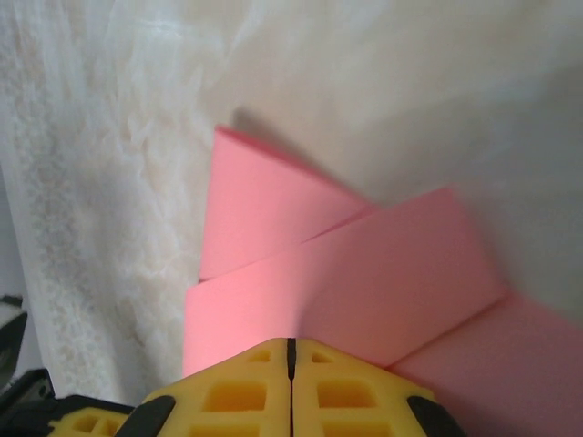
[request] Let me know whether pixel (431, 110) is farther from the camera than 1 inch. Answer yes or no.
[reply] Yes
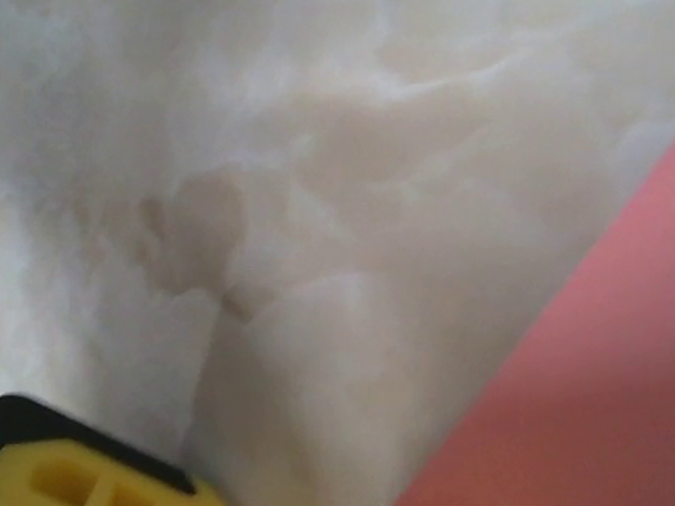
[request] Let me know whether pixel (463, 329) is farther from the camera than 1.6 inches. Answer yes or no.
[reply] Yes
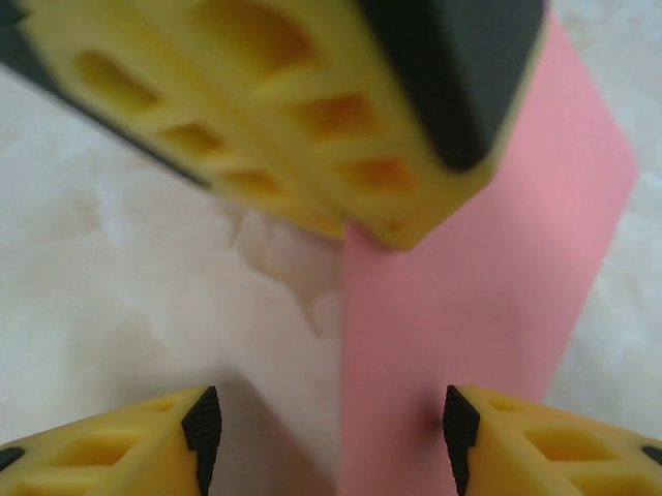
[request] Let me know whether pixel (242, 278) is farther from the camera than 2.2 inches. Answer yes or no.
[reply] Yes
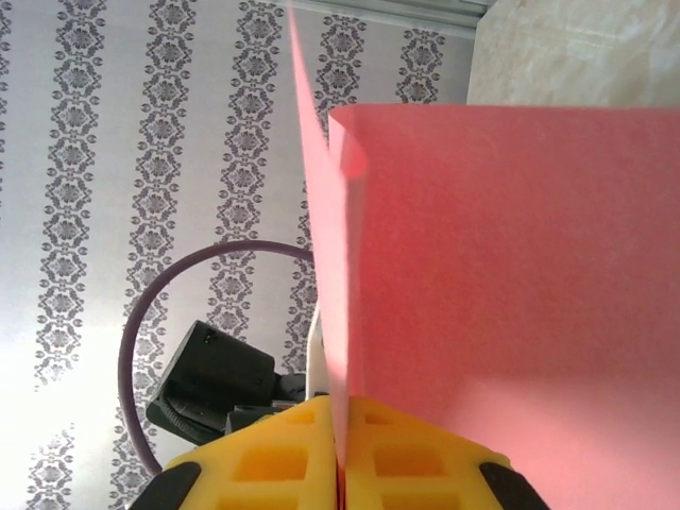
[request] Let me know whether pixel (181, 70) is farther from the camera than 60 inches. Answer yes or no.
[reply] No
